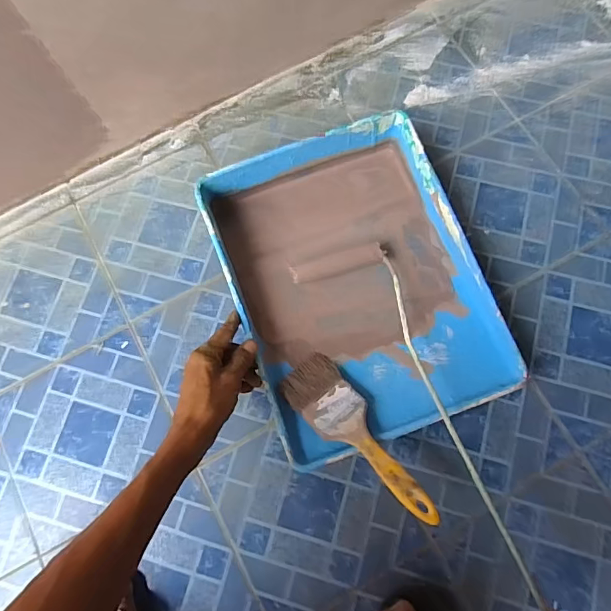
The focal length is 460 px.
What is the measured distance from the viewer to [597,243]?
60.1 cm

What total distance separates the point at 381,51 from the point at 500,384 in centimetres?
51.1

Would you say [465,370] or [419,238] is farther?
[419,238]

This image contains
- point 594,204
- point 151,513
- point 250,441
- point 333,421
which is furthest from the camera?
point 594,204

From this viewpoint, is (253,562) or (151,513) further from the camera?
(253,562)

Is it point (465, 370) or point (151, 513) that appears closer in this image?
point (151, 513)

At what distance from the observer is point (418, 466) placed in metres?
0.539

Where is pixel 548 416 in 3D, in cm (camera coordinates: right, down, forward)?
(28.8, 13.1, 54.9)

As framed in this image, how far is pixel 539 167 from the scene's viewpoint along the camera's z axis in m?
0.632

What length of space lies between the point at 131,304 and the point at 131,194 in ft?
0.525

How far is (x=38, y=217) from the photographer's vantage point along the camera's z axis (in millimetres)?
651

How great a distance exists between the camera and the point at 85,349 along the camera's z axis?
59.6cm

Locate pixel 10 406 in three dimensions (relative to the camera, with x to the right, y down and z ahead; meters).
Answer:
(-0.369, 0.126, 0.579)

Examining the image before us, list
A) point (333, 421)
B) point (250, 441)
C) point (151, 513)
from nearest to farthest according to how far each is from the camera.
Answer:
point (151, 513), point (333, 421), point (250, 441)

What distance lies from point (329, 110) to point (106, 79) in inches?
11.68

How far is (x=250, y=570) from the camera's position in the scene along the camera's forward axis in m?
0.520

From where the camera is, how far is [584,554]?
0.508m

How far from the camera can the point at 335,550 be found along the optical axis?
0.520 metres

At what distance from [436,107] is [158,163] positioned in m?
0.404

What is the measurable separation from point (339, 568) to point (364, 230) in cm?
40.0

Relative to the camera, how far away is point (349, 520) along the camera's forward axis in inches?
20.76

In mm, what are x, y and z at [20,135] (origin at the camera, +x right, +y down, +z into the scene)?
(-351, -210, 570)

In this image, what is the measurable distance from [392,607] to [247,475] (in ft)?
0.675
